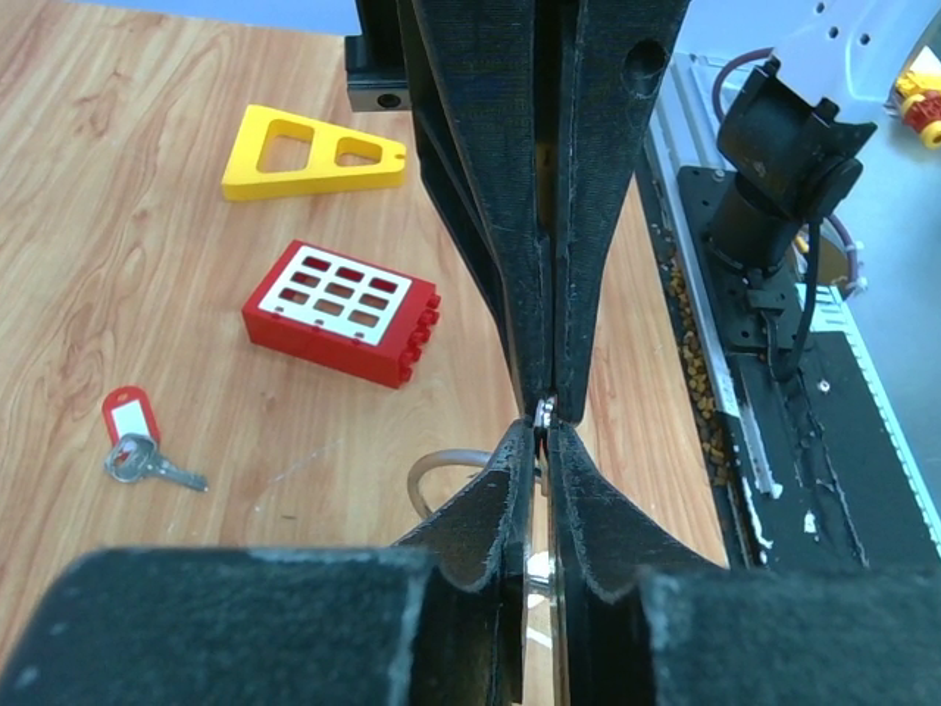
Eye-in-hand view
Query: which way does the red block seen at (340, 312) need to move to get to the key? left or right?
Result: left
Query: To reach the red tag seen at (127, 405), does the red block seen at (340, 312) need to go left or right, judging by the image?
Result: left
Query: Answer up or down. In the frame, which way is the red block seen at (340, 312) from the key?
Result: up
